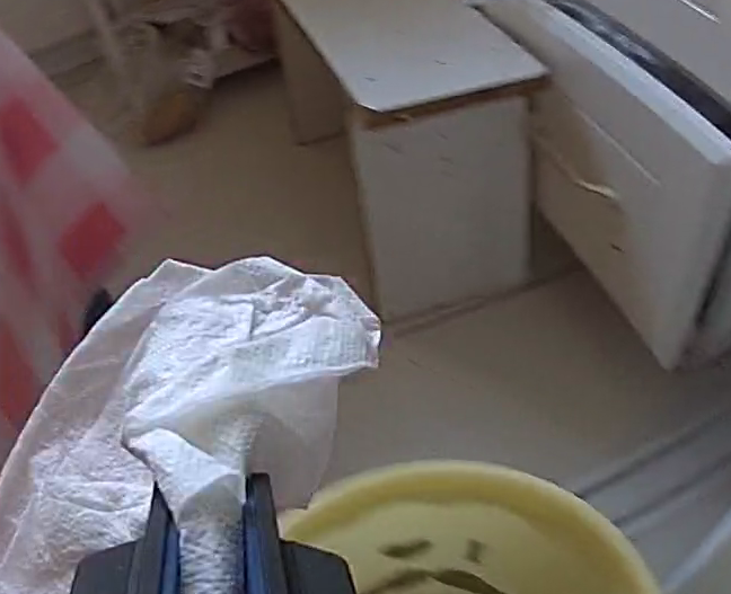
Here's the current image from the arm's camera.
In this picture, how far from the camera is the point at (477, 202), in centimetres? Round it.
about 65 centimetres
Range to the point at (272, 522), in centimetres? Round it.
about 10 centimetres
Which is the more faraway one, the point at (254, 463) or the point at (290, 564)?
the point at (254, 463)
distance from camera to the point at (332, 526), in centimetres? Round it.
about 33 centimetres
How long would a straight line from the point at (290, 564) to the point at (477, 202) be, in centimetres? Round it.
about 58 centimetres
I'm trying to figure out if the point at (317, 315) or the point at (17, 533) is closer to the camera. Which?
the point at (17, 533)
